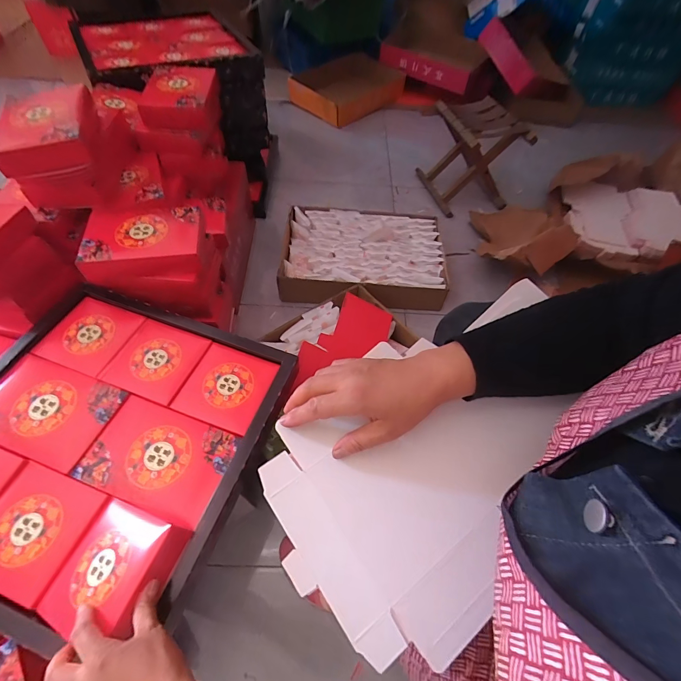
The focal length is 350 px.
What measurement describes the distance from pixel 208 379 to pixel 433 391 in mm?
394

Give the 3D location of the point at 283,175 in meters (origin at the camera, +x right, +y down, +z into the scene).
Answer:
(-0.230, -0.660, 1.389)

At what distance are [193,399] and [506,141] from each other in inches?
47.52

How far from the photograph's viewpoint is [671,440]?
17.4 centimetres

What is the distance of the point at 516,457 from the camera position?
337 mm

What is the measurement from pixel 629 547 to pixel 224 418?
480mm

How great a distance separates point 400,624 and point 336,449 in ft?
0.470

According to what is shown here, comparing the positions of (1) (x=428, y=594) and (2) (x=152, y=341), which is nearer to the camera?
(1) (x=428, y=594)

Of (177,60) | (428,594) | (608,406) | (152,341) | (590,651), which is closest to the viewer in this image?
(590,651)

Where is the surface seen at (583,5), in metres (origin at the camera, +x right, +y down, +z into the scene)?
(1.253, -1.727, 1.783)

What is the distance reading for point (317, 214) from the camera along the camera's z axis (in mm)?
1059

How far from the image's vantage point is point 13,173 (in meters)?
0.539

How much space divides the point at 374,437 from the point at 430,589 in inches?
5.23

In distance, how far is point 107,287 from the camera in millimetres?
634

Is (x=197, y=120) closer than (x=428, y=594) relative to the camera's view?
No

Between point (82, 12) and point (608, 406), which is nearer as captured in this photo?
point (608, 406)

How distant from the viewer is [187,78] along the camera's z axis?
746 millimetres

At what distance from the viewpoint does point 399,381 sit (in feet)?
0.998

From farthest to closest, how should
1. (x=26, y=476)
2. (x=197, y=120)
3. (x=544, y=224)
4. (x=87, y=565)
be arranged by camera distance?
(x=544, y=224) → (x=197, y=120) → (x=26, y=476) → (x=87, y=565)

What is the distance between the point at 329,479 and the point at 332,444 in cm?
3.2

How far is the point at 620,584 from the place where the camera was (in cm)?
15.8

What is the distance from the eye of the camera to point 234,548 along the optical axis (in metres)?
0.642

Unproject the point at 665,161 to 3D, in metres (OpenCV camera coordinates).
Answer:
(1.180, -0.649, 1.257)
